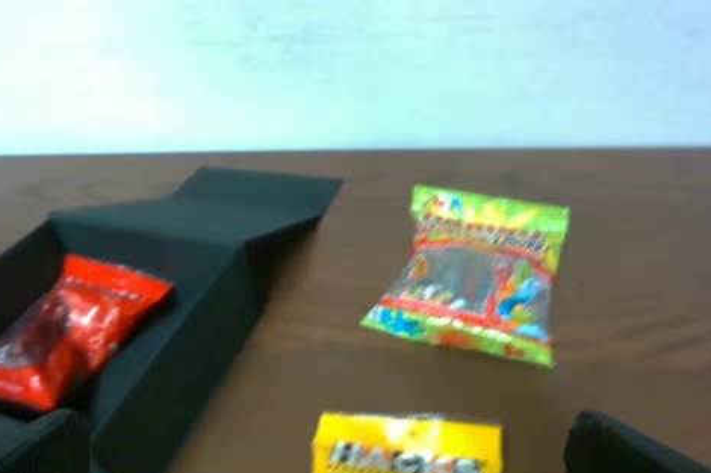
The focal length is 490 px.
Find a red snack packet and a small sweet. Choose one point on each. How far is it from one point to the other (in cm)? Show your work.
Red snack packet: at (59, 342), depth ≈ 36.0 cm
Small sweet: at (466, 301), depth ≈ 36.6 cm
Gap in the image plane ≈ 30.3 cm
Depth gap = 36.6 - 36.0 = 0.6 cm
Total distance = √(gap in the image plane² + depth gap²) = √(30.3² + 0.6²) = 30.3 cm
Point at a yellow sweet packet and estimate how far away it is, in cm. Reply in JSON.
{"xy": [406, 469], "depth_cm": 28.4}
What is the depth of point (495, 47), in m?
0.573
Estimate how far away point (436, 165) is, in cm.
60.1
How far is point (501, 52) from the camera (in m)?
0.576
